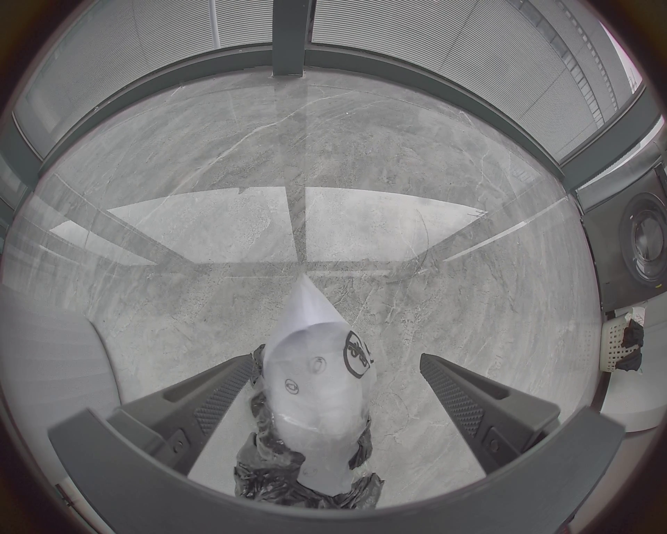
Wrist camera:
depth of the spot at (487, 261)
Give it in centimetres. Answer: Its depth is about 20.6 cm.
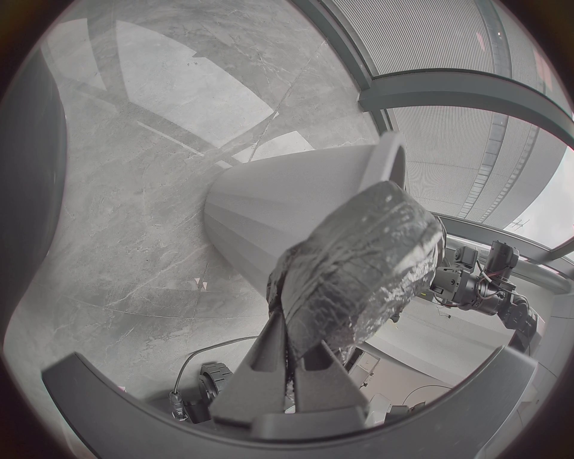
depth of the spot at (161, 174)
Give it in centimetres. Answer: Its depth is about 18.2 cm.
